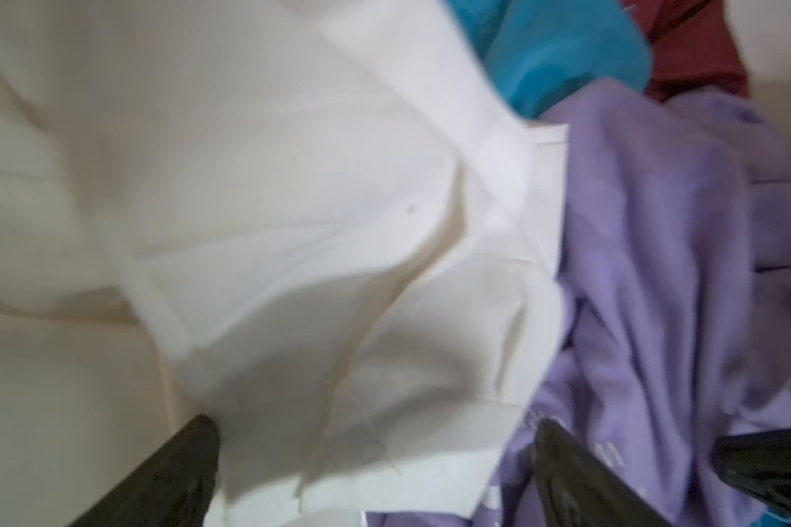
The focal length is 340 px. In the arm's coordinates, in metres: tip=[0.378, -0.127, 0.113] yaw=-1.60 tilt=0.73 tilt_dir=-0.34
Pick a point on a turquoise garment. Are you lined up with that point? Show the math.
Turquoise garment: at (552, 32)
Spot straight below the gripper: (356, 420)
Offset right in the picture ~ 0.115 m
Offset up in the picture ~ 0.181 m
Picture right, in the arm's axes = (cos(yaw), sin(yaw)) = (cos(-1.60), sin(-1.60)) = (-0.029, -1.000)
Picture up, in the arm's axes = (-sin(yaw), cos(yaw)) = (1.000, -0.029)
Move = offset right * picture right + offset up * picture up = 0.115 * (-0.029, -1.000) + 0.181 * (1.000, -0.029) = (0.178, -0.120) m
Goal = tip + move = (0.378, -0.127) + (0.178, -0.120) = (0.556, -0.247) m
Length of the move = sqrt(0.178**2 + (-0.120)**2) = 0.215 m
Lined up (within 0.02 m)? 0.215 >= 0.02, so no
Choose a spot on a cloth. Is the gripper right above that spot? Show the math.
Cloth: at (679, 12)
Spot straight below the gripper: (356, 420)
Offset right in the picture ~ 0.235 m
Offset up in the picture ~ 0.231 m
Picture right, in the arm's axes = (cos(yaw), sin(yaw)) = (cos(-1.60), sin(-1.60)) = (-0.029, -1.000)
Picture up, in the arm's axes = (-sin(yaw), cos(yaw)) = (1.000, -0.029)
Move = offset right * picture right + offset up * picture up = 0.235 * (-0.029, -1.000) + 0.231 * (1.000, -0.029) = (0.224, -0.242) m
Goal = tip + move = (0.378, -0.127) + (0.224, -0.242) = (0.602, -0.369) m
Length of the move = sqrt(0.224**2 + (-0.242)**2) = 0.330 m
Lined up (within 0.02 m)? 0.330 >= 0.02, so no
